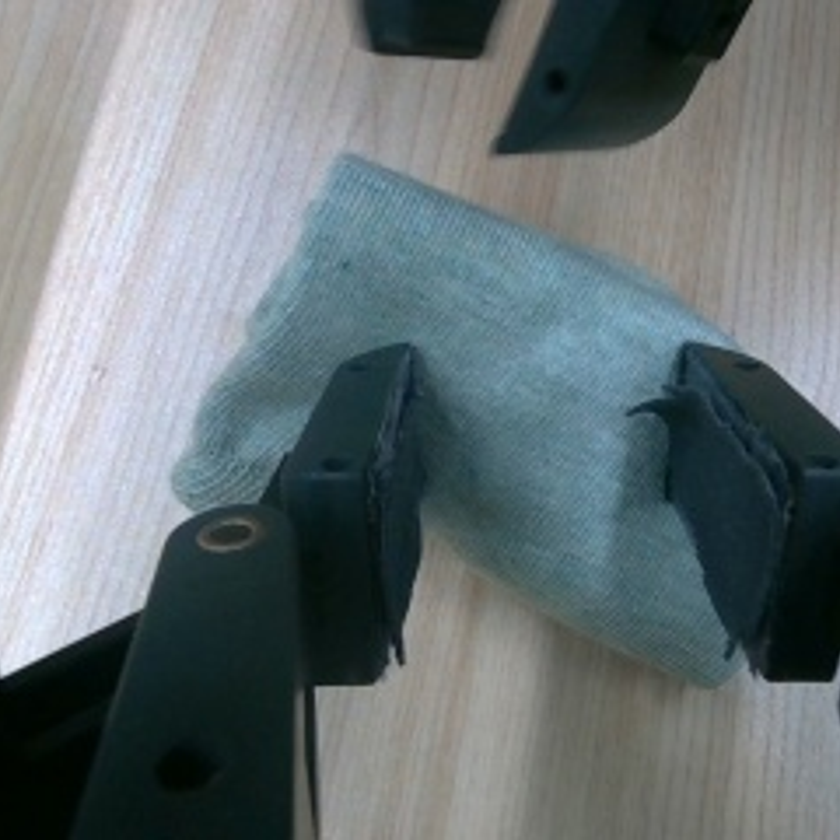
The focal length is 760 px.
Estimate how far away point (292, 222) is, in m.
0.143
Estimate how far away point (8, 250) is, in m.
0.146
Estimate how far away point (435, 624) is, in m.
0.125
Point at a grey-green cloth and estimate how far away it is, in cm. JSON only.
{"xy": [540, 323], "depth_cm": 9.1}
